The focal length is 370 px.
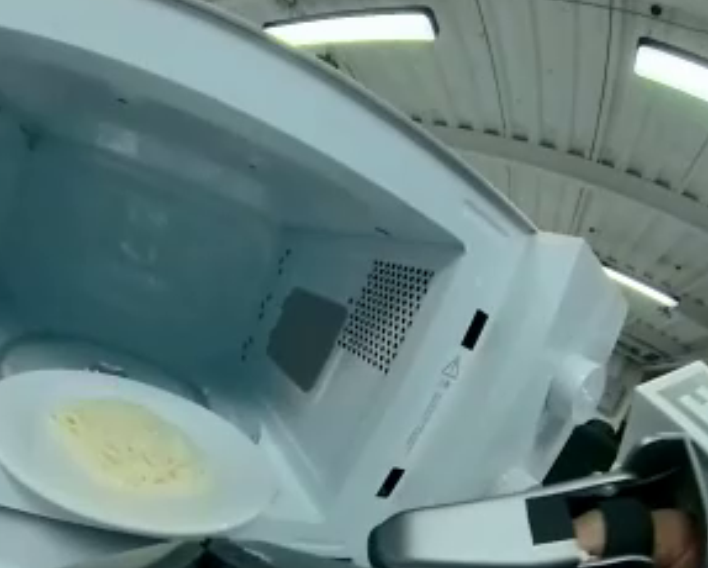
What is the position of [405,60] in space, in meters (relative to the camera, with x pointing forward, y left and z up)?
(2.955, -0.489, 1.718)

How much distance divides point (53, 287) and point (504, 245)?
0.39m

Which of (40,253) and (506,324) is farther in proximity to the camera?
(40,253)

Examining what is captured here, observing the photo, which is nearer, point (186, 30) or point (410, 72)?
point (186, 30)

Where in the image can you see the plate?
[124, 455]

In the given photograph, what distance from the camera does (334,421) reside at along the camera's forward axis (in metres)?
0.23

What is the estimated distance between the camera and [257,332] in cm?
39.0

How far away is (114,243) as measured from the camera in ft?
1.11

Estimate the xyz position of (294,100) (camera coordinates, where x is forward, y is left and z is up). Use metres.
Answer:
(0.150, 0.020, 0.074)

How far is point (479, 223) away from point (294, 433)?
7.19 inches

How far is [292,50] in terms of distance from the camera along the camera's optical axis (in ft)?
0.48

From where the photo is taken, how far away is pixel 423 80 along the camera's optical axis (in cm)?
315.1

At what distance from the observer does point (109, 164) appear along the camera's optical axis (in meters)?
0.32

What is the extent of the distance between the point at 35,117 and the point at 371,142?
10.31 inches

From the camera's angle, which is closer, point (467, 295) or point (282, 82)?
point (282, 82)

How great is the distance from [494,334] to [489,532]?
0.12 meters

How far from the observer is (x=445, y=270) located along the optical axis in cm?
21.6

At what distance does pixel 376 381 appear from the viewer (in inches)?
8.78
